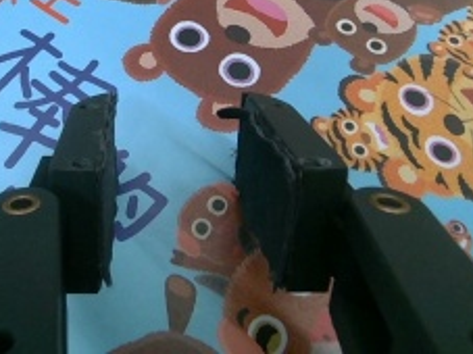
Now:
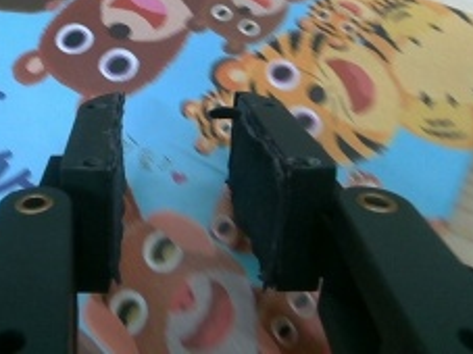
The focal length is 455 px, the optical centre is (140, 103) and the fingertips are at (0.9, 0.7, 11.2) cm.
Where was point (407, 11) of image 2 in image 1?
out of view
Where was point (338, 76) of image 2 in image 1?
out of view
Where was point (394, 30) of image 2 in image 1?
out of view
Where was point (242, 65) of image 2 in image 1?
[372, 85]
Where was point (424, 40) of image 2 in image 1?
out of view
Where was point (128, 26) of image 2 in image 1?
[246, 29]
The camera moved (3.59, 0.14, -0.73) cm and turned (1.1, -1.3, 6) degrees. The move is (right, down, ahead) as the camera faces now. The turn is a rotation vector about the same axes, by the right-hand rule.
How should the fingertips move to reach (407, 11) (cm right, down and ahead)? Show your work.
Same point in image 1: out of view, so can't triangulate
Depth by eye: about 12.9 cm
Right of the camera = (x - centre x) * depth / focal length = (407 - 140) * 12.9 / 455 = 7.6 cm
Down from the camera = (y - centre y) * depth / focal length = (11 - 103) * 12.9 / 455 = -2.6 cm
Offset = (right, down, depth) - fingertips = (7.6, -2.6, 12.9) - (0.9, 0.7, 11.2) = (6.7, -3.3, 1.7) cm
Would closing now pinch that exact spot? no
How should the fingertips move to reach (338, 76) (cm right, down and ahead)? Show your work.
Same point in image 1: out of view, so can't triangulate
Depth by eye: about 12.2 cm
Right of the camera = (x - centre x) * depth / focal length = (338 - 140) * 12.2 / 455 = 5.3 cm
Down from the camera = (y - centre y) * depth / focal length = (76 - 103) * 12.2 / 455 = -0.7 cm
Offset = (right, down, depth) - fingertips = (5.3, -0.7, 12.2) - (0.9, 0.7, 11.2) = (4.4, -1.4, 1.0) cm
Would closing now pinch that exact spot? maybe
